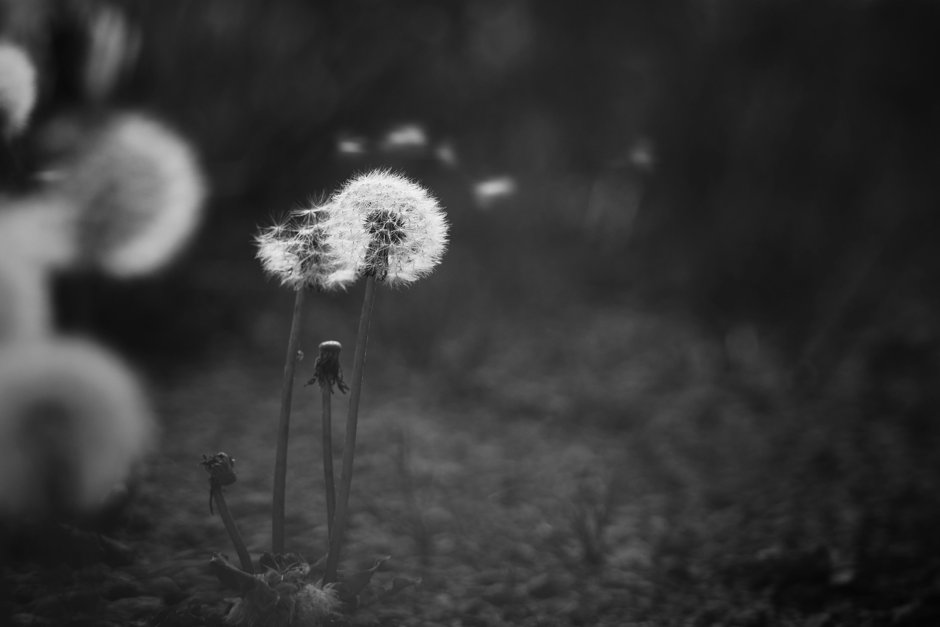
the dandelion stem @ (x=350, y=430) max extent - 12.0 cm.
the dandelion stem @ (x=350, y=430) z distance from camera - 57.5 cm.
